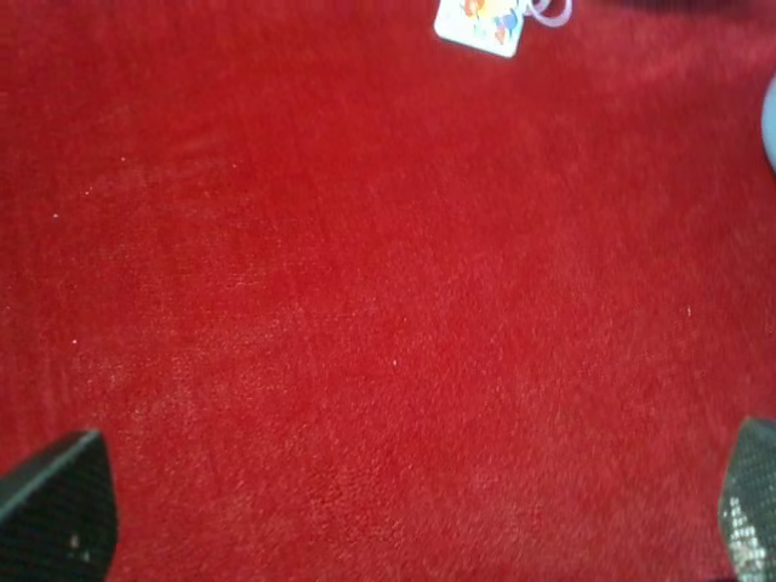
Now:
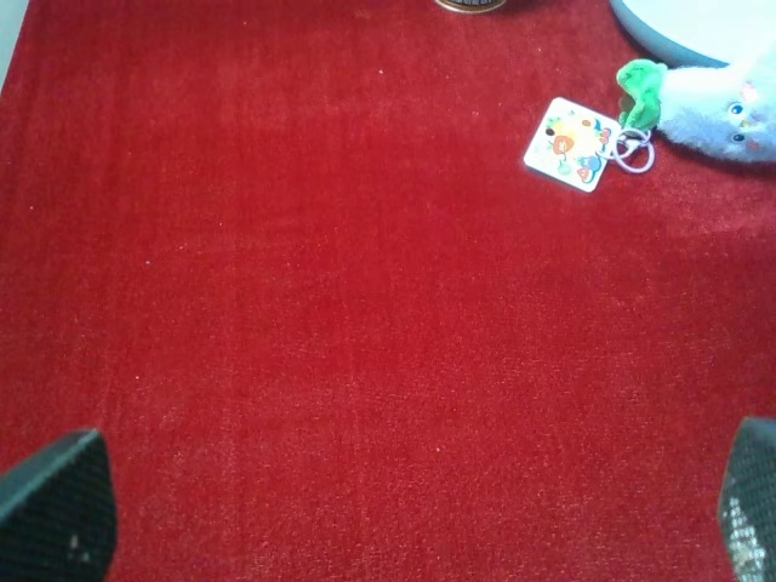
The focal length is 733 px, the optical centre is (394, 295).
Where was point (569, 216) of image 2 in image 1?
[492, 88]
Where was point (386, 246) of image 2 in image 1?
[306, 155]
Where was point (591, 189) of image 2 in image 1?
[511, 53]
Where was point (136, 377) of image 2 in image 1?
[73, 342]
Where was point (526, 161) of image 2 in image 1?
[438, 31]
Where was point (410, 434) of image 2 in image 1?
[364, 351]
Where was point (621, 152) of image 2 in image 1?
[536, 3]
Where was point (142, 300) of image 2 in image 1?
[59, 258]
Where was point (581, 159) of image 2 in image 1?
[496, 19]
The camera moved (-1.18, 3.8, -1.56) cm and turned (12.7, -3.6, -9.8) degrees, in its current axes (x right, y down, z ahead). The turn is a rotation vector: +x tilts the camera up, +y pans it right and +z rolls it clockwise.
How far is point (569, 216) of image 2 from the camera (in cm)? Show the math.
In image 1: (492, 88)
Lens distortion: small
Without the rotation = (492, 88) rotated by (-12.7, 3.6, 9.8) degrees = (555, 277)
Shift in y = 277 - 216 = 61 px
Pixels from centre = 277 - 295 = -18 px
Depth = (focal length * move down - pixels from centre * move ahead) / shift = (733 * 3.8 - (-18) * (-1.56)) / 61 = (2785.4 - 28.08) / 61 = 2757.32 / 61 = 45.2 cm
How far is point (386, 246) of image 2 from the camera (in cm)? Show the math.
In image 1: (306, 155)
Lens distortion: small
Without the rotation = (306, 155) rotated by (-12.7, 3.6, 9.8) degrees = (364, 310)
Shift in y = 310 - 246 = 64 px
Pixels from centre = 310 - 295 = 15 px
Depth = (focal length * move down - pixels from centre * move ahead) / shift = (733 * 3.8 - 15 * (-1.56)) / 64 = (2785.4 - (-23.4)) / 64 = 2808.8 / 64 = 43.9 cm
